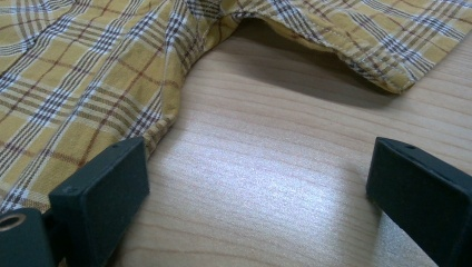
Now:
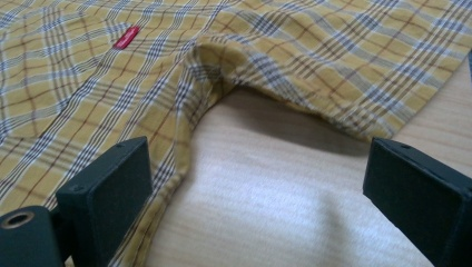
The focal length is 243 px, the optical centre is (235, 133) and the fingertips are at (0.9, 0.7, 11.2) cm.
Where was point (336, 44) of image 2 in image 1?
out of view
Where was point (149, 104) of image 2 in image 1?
[134, 39]
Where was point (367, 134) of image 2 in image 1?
[388, 78]
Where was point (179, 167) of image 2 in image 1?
[167, 111]
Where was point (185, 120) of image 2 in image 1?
[176, 58]
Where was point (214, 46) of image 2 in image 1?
out of view
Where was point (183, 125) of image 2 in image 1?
[173, 62]
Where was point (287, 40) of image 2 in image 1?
out of view
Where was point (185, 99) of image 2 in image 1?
[177, 34]
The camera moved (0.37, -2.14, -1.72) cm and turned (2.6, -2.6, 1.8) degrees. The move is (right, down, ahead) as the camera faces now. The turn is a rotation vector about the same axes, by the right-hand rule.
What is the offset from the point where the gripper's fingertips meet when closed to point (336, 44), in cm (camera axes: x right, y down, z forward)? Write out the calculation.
Match in image 1: out of view, so can't triangulate
Estimated depth ≈ 16.9 cm
Right of the camera = (x - centre x) × depth / focal length = (336 - 235) × 16.9 / 243 = 7.0 cm
Down from the camera = (y - centre y) × depth / focal length = (44 - 133) × 16.9 / 243 = -6.2 cm
From the fingertips = (right, down, depth) - fingertips = (7.0, -6.2, 16.9) - (0.9, 0.7, 11.2) = (6.1, -6.9, 5.7) cm
Between the fingers? no
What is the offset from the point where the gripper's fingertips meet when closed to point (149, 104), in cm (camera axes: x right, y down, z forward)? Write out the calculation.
Match in image 1: (134, 39)
Lens distortion: small
Corrected for the turn = (134, 39) rotated by (-2.6, 2.6, -1.8) degrees = (146, 56)
Shift in y = 56 - 104 = -48 px
Pixels from centre = 56 - 133 = -77 px
Depth = (focal length × move down - pixels from centre × move ahead) / shift = (243 × (-2.14) - (-77) × (-1.72)) / (-48) = (-520.02 - 132.44) / (-48) = -652.46 / (-48) = 13.6 cm
Right of the camera = (x - centre x) × depth / focal length = (149 - 235) × 13.6 / 243 = -4.8 cm
Down from the camera = (y - centre y) × depth / focal length = (104 - 133) × 13.6 / 243 = -1.6 cm
From the fingertips = (right, down, depth) - fingertips = (-4.8, -1.6, 13.6) - (0.9, 0.7, 11.2) = (-5.7, -2.3, 2.4) cm
Between the fingers? no
